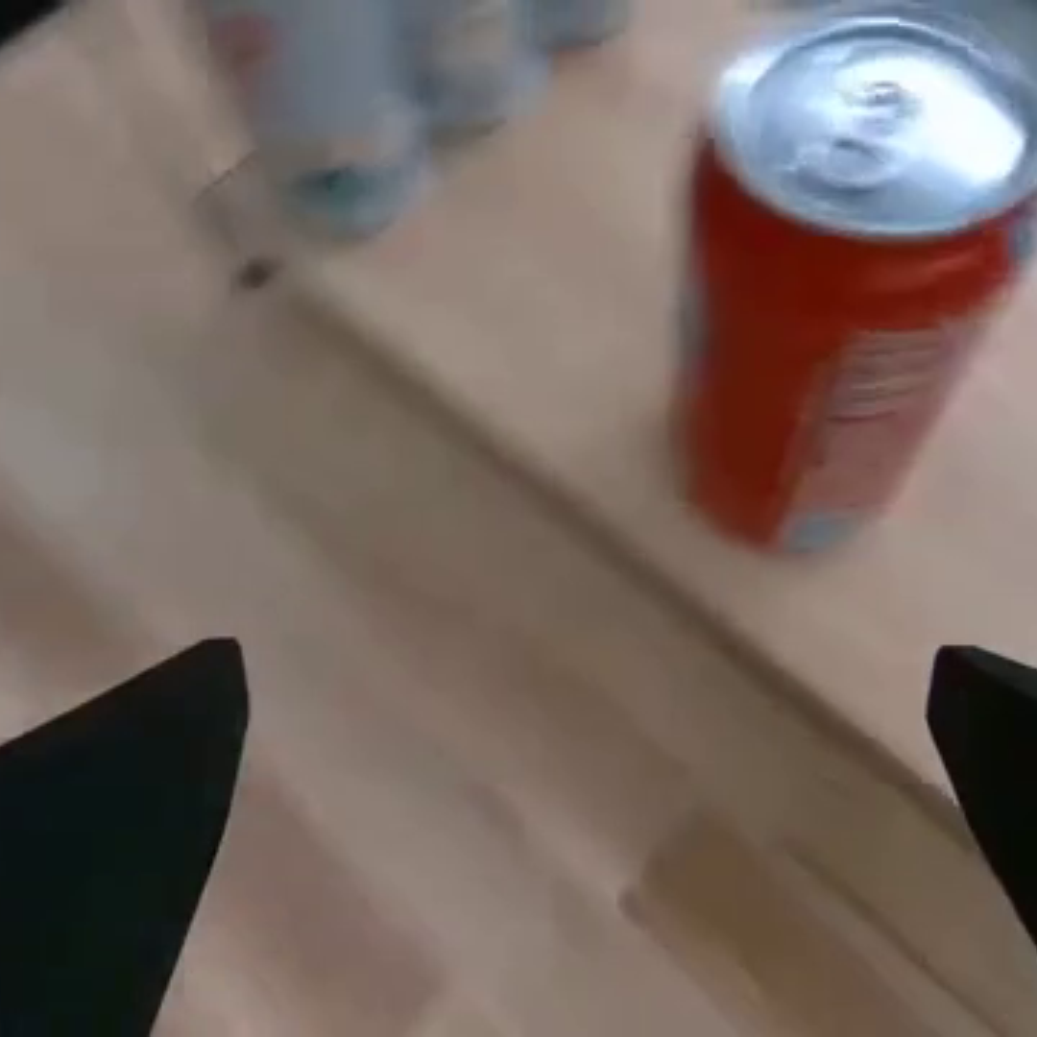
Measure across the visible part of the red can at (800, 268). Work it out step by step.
Physical size: about 5.5 cm
Endpoints: (691, 246), (999, 308)
Size in the image = sqrt((999 - 691)^2 + (308 - 246)^2) = 314 px
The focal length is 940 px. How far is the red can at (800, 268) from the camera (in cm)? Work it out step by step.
Depth = focal length * physical size / size in the image = 940 * 5.5 / 314 = 16.5 cm
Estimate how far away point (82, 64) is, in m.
0.434
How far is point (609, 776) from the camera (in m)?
0.278
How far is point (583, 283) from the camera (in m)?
0.298
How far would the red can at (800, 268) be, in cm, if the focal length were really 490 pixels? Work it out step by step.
Depth = focal length * physical size / size in the image = 490 * 5.5 / 314 = 8.6 cm
